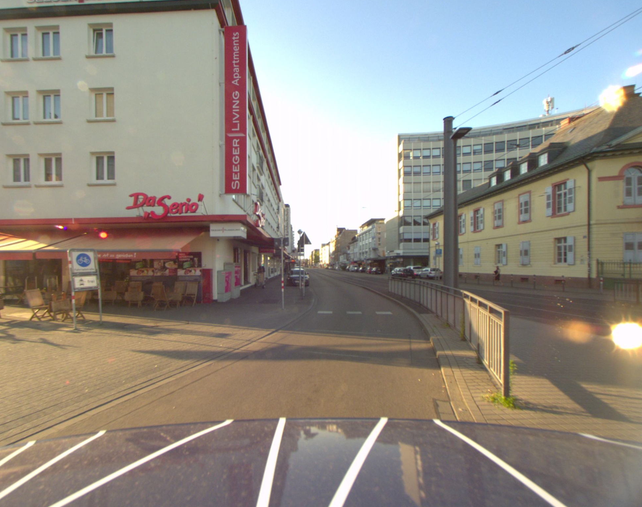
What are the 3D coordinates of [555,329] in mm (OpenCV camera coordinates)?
(5674, 1914, 8192)

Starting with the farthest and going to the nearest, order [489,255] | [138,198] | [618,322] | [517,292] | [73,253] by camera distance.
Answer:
[489,255] → [517,292] → [138,198] → [618,322] → [73,253]

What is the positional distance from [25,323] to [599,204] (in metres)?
31.2

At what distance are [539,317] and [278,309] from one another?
8.53 metres

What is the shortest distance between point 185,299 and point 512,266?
29.7 m

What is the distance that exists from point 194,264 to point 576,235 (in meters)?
26.1

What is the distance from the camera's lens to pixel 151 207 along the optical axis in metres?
10.6

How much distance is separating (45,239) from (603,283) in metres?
31.2

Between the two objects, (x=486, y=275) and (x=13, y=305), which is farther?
(x=486, y=275)

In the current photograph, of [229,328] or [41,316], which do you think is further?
[41,316]

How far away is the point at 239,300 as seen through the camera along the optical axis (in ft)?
46.7

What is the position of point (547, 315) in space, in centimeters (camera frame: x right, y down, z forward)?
(712, 203, 1064)

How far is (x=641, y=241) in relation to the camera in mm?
21909

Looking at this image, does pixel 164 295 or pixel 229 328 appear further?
pixel 164 295

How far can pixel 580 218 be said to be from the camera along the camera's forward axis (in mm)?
23700

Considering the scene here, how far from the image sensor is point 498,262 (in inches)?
1280

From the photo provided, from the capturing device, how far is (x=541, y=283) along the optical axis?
2689 cm

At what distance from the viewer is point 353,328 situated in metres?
8.37

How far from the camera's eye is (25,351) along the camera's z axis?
5423mm

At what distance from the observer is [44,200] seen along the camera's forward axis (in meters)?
11.9

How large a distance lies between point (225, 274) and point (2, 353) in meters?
7.77

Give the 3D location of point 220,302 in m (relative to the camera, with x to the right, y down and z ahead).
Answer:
(-4.49, 2.13, 12.55)

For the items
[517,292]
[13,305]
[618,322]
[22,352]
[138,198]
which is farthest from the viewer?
[517,292]
